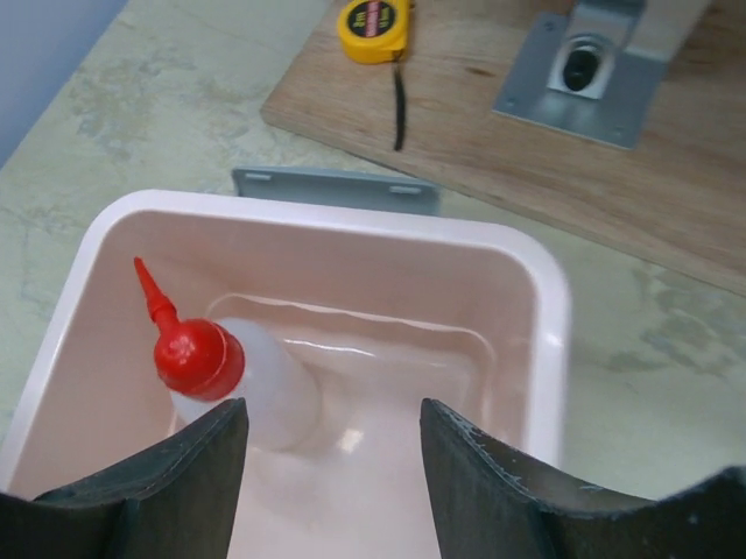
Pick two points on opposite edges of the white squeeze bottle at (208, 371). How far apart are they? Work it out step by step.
Real span ≈ 5.5 cm
Edges: (182, 418), (238, 318)
Span in the image = √((238 − 182)² + (418 − 318)²) = 115 px
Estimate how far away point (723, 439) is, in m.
0.284
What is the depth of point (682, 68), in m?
0.353
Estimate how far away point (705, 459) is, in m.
0.283
